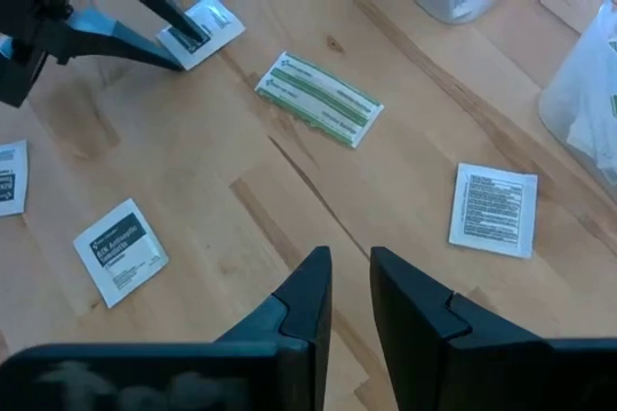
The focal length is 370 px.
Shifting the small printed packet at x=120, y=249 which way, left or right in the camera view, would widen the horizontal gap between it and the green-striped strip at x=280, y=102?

Left.

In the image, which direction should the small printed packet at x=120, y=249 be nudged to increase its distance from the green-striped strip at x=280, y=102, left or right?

Left.

